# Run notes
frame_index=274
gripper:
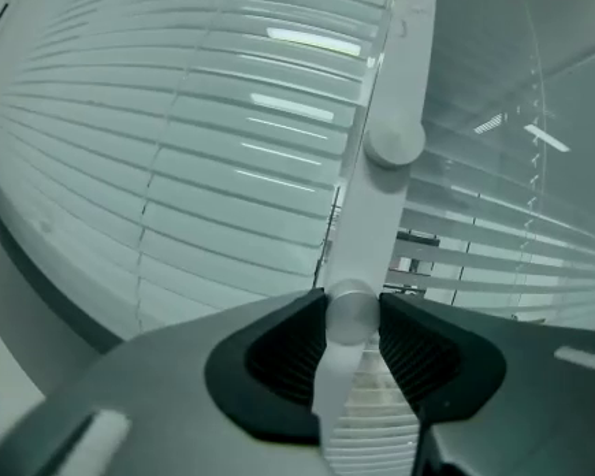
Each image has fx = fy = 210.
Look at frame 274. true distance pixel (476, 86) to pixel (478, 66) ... 24 millimetres
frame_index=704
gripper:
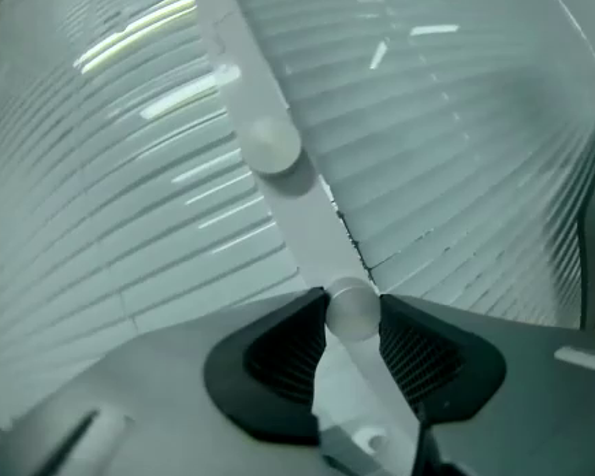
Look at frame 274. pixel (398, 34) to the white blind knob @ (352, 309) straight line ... 158 millimetres
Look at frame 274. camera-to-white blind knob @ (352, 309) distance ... 100 millimetres
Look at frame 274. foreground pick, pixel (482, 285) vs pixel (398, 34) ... pixel (398, 34)
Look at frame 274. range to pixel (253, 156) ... 116 millimetres
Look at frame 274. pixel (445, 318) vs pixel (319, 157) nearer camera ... pixel (445, 318)
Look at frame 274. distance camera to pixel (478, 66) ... 88 millimetres
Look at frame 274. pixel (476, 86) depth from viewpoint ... 92 millimetres
